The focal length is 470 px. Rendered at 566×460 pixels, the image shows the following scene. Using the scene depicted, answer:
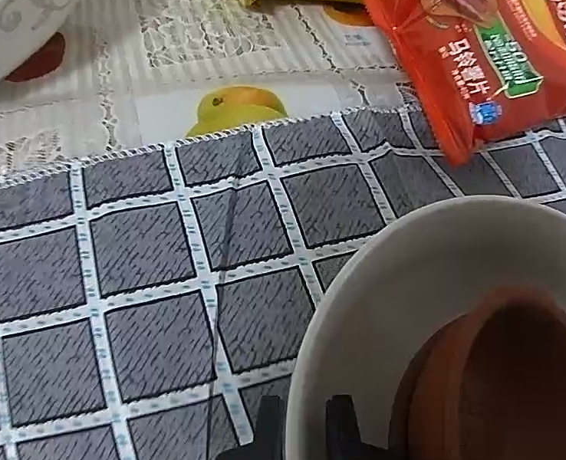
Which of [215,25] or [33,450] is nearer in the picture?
[33,450]

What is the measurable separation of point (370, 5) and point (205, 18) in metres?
0.098

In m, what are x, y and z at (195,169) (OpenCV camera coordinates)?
(-0.037, -0.026, 0.196)

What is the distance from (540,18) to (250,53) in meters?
0.168

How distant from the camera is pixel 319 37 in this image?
0.270 meters

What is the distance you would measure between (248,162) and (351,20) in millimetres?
149

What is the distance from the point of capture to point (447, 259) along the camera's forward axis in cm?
12.5

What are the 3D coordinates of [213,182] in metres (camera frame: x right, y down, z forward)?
(-0.029, -0.020, 0.194)

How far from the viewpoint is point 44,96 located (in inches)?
8.49

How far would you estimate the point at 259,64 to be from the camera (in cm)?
24.8

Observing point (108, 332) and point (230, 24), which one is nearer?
point (108, 332)

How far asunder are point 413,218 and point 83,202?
0.134 metres

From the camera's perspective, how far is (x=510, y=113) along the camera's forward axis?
20.7 centimetres

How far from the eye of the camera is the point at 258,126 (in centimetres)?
21.2

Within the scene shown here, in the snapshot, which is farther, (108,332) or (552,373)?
(108,332)

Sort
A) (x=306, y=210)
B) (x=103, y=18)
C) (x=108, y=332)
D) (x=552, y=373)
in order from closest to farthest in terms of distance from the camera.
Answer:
1. (x=552, y=373)
2. (x=108, y=332)
3. (x=306, y=210)
4. (x=103, y=18)

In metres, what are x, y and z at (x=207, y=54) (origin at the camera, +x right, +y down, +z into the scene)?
(-0.042, -0.097, 0.247)

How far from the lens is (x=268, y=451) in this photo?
8.7 centimetres

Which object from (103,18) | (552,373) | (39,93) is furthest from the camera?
(103,18)

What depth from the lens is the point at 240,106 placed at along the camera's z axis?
21.6 cm

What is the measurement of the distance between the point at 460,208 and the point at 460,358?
0.138ft

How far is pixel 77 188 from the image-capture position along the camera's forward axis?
185 millimetres

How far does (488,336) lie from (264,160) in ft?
0.405
